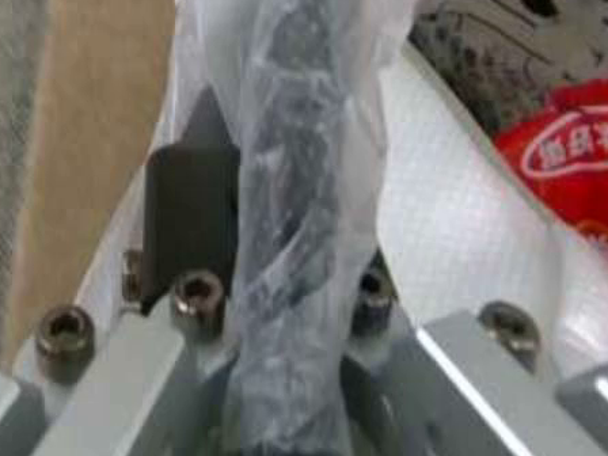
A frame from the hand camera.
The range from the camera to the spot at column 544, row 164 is 9.7 inches.
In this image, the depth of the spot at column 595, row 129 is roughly 9.4 inches.
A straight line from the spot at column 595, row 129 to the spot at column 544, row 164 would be 0.7 inches long.
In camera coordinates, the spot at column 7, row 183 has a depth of 17.0 inches.
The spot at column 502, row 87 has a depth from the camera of 10.7 inches.
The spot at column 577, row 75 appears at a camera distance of 10.0 inches.
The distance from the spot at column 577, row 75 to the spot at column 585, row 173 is 1.2 inches.
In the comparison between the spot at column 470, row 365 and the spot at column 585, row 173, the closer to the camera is the spot at column 470, row 365.
